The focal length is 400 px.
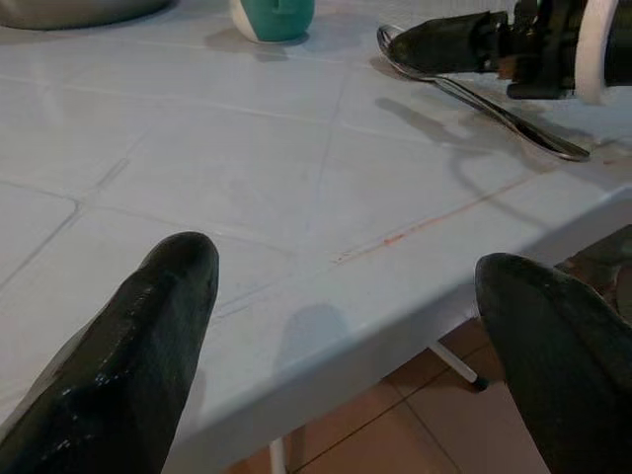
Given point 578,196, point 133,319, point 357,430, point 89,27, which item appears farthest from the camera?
point 357,430

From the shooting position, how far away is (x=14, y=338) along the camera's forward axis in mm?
139

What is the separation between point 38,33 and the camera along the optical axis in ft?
1.348

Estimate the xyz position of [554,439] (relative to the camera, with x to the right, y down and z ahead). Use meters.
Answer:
(0.042, 0.036, 0.071)

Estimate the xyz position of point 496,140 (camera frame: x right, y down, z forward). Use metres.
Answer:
(0.105, -0.057, 0.237)

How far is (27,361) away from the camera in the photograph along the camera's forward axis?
0.432 feet

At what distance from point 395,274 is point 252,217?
7.0 centimetres

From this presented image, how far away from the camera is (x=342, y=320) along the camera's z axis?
5.75 inches

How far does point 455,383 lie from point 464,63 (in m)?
0.827

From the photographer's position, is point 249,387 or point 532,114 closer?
point 249,387

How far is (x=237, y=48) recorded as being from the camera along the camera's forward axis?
0.359 metres

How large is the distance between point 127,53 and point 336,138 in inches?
9.51

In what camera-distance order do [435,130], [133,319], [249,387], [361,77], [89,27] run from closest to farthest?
[133,319], [249,387], [435,130], [361,77], [89,27]

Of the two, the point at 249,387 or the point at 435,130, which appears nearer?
the point at 249,387

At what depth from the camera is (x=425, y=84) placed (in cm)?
29.6

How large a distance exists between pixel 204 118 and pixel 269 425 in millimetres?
194

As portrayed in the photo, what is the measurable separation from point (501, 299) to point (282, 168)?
0.489ft

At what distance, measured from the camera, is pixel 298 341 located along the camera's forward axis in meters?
0.139

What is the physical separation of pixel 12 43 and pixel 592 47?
478 mm

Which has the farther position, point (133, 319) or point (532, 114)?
point (532, 114)

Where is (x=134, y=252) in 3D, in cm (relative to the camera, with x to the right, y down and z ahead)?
(-7.9, 0.7, 17.0)

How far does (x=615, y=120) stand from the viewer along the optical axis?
0.253 metres

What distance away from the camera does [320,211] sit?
0.190m
